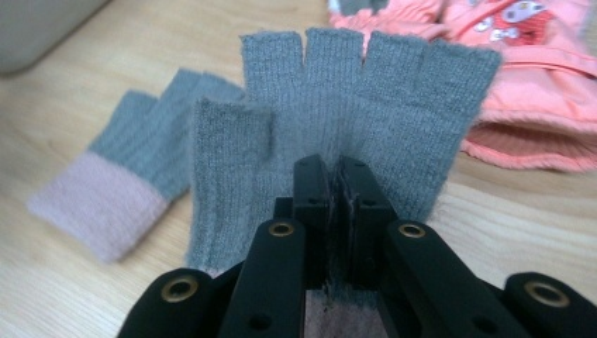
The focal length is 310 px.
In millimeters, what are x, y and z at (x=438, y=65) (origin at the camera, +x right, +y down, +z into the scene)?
(46, -34, 101)

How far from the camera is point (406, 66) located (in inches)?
4.12

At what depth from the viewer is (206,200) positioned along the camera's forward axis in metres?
0.109

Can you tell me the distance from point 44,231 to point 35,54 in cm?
18.4

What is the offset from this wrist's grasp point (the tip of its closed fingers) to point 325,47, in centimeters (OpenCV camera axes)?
(0.2, -5.2, 0.1)

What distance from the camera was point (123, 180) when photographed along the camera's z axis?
0.205 metres

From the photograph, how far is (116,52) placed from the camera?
11.54 inches

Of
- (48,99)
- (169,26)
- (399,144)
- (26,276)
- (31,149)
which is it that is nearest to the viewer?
(399,144)

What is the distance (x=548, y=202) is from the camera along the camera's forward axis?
19.8cm

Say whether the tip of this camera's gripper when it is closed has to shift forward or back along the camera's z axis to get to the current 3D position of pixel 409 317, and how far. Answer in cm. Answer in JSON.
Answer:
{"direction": "back", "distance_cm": 5.1}

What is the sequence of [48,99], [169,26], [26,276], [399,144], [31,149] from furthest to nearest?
[169,26]
[48,99]
[31,149]
[26,276]
[399,144]

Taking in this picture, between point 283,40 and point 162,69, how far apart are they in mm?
206

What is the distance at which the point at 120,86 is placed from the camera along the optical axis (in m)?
0.272

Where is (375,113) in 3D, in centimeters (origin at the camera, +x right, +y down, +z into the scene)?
(2.8, -2.0, 10.9)

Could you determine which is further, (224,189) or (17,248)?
(17,248)

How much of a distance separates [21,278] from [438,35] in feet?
1.053

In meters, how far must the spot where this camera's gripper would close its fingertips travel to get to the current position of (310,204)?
0.038

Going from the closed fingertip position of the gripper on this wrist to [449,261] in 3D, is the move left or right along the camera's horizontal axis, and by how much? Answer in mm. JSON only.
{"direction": "right", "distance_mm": 21}

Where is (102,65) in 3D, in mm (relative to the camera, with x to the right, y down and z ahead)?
(-185, -97, 286)

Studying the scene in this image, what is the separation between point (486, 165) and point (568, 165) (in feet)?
0.147

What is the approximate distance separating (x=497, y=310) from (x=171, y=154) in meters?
0.212

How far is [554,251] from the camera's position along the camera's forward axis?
184mm

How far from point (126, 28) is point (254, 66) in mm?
271

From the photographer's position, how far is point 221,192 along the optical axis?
0.108 m

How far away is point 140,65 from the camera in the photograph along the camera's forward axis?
0.928 ft

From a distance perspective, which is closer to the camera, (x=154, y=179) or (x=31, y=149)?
(x=154, y=179)

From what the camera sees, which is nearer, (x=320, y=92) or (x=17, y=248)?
(x=320, y=92)
